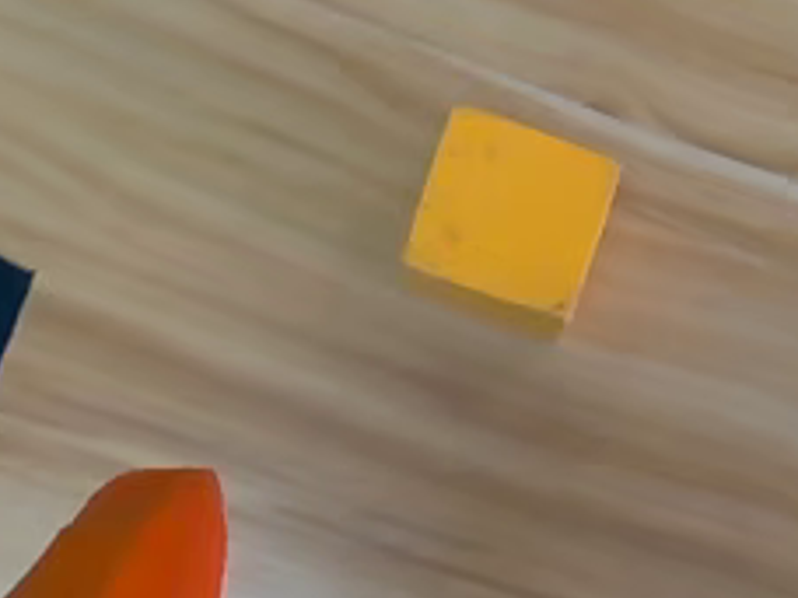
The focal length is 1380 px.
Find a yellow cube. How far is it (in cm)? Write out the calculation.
Location: (512, 215)
Edges: (424, 187), (591, 248)
Apparent size = √((591 - 424)² + (248 - 187)²) = 178 px
Physical size ≈ 4.0 cm
Depth = focal length × physical size / apparent size = 1380 × 4.0 / 178 = 31.0 cm
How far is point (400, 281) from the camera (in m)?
0.34
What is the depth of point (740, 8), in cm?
35.1
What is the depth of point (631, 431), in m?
0.34
